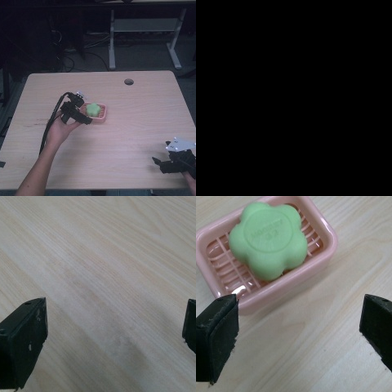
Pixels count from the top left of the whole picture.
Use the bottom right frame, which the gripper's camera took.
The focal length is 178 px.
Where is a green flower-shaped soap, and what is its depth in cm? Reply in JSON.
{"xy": [269, 238], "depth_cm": 13.7}
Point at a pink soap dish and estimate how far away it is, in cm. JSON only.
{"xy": [323, 247], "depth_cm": 17.0}
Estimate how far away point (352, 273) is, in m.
0.189
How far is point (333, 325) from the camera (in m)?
0.177
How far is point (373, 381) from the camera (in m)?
0.167
